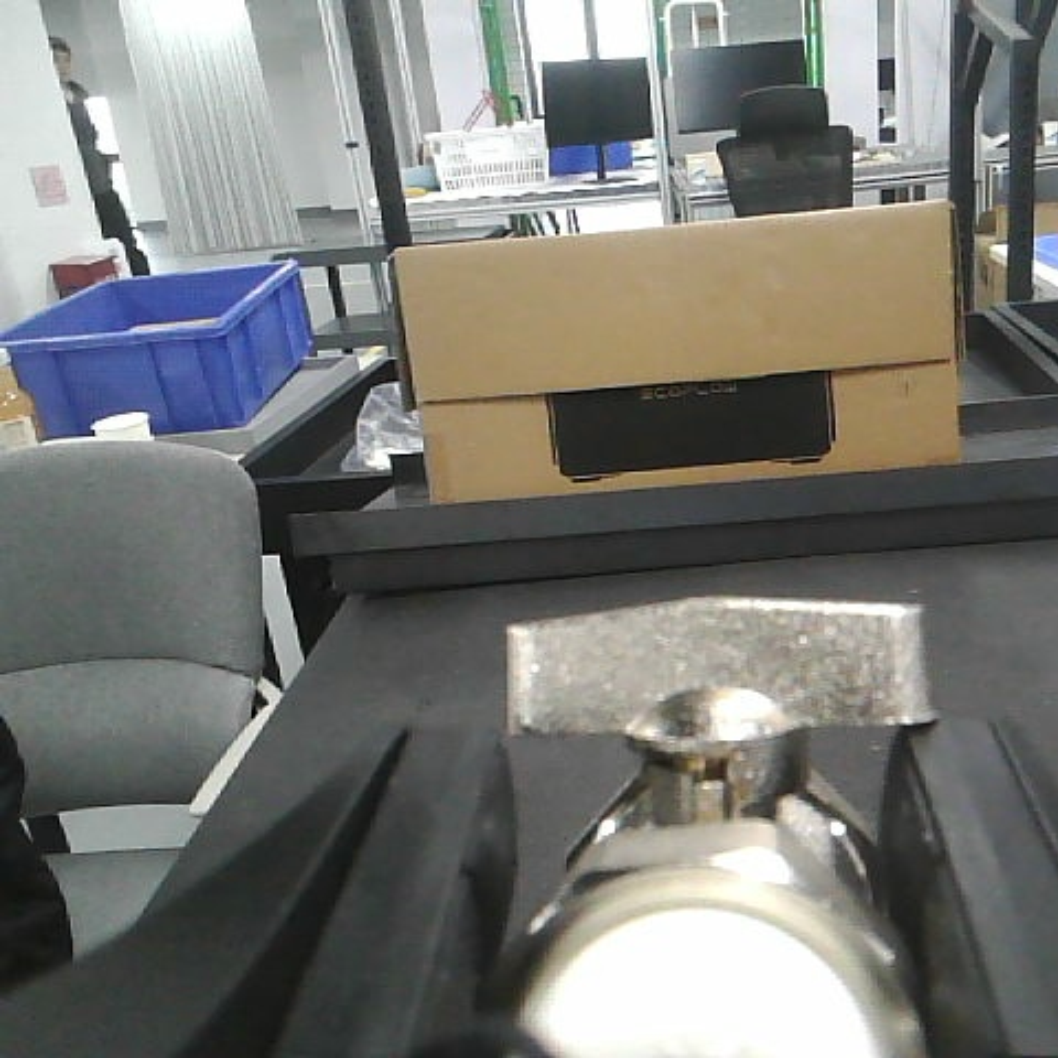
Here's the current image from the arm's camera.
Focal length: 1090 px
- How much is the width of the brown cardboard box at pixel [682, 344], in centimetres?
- The brown cardboard box at pixel [682, 344]: about 21.1 cm.
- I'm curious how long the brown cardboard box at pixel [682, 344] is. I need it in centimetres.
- It's about 45.8 cm long.
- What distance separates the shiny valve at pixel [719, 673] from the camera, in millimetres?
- Depth: 105 mm.
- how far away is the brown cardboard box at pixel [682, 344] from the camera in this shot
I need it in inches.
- Roughly 35.1 in.
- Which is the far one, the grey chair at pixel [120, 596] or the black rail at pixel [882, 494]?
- I'd go with the grey chair.
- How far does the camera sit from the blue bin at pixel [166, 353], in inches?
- It's roughly 56.4 in from the lens.
